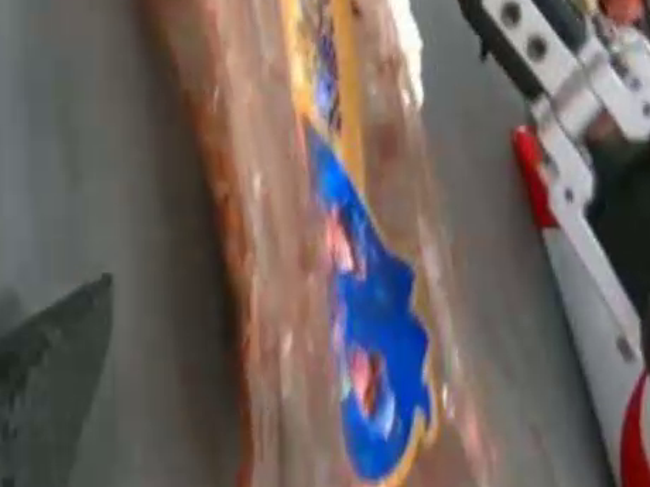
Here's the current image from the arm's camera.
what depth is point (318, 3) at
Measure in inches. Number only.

6.9

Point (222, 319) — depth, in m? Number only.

0.176

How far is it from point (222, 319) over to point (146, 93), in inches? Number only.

1.9

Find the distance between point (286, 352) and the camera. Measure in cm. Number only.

13.1

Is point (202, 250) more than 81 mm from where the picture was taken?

yep

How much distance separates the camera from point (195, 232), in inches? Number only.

7.1

